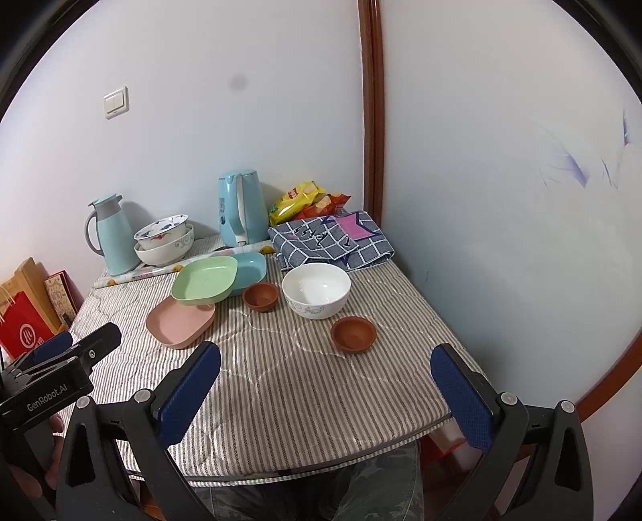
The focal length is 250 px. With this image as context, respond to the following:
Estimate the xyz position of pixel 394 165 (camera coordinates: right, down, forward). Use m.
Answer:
(0.207, -0.330, 0.684)

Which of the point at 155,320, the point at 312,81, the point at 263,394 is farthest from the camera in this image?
the point at 312,81

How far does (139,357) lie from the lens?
34.9 cm

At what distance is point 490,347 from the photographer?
1.449 ft

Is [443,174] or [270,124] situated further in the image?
[270,124]

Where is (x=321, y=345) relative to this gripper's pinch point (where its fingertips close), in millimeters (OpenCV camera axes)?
(-10, 82, 265)

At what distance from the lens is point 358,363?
36.5cm

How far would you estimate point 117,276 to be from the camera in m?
0.529

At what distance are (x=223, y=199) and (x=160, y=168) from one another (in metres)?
0.272

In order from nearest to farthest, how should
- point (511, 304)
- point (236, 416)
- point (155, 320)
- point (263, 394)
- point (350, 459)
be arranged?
point (350, 459) < point (236, 416) < point (263, 394) < point (511, 304) < point (155, 320)

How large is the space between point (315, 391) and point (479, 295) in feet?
1.307

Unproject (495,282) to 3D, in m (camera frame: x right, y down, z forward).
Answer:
(0.342, 0.019, 0.414)

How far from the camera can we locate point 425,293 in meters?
0.678

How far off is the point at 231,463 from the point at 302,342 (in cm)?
22.8

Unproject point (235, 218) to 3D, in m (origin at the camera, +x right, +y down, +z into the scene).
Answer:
(-0.217, -0.130, 0.547)

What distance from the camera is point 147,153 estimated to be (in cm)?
53.8

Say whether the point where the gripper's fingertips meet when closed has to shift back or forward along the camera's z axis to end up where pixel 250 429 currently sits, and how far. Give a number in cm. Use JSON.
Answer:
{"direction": "forward", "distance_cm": 14.3}

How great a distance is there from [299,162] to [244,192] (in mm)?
232

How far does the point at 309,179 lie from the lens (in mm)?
760

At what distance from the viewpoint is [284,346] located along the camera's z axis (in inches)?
15.45

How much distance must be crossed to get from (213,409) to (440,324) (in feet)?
1.366

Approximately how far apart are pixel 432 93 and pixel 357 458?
2.368 ft

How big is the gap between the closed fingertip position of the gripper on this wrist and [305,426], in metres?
0.228

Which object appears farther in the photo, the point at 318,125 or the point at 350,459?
the point at 318,125

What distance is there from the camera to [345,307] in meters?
0.468

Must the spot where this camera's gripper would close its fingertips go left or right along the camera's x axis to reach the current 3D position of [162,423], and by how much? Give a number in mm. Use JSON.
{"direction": "left", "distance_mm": 55}

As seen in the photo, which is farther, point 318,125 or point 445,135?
point 318,125
